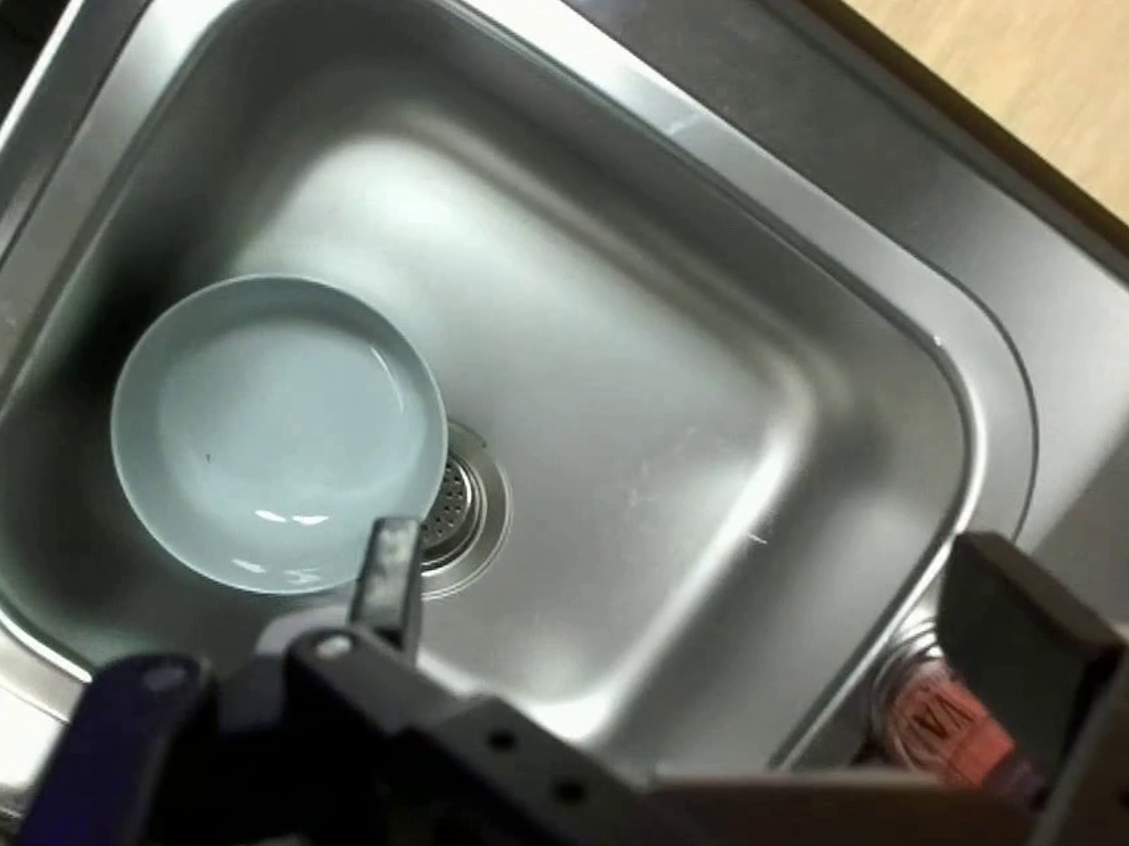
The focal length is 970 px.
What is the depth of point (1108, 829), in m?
0.082
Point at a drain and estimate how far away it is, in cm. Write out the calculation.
Position in the image: (468, 511)
Opposite edges: (447, 593), (486, 447)
Span in pixels = √((486 − 447)² + (593 − 447)²) = 151 px
Real span ≈ 9.7 cm
Distance = focal length × real span ÷ span in pixels = 970 × 9.7 ÷ 151 = 62.3 cm
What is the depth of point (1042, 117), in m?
0.432
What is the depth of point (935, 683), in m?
0.447
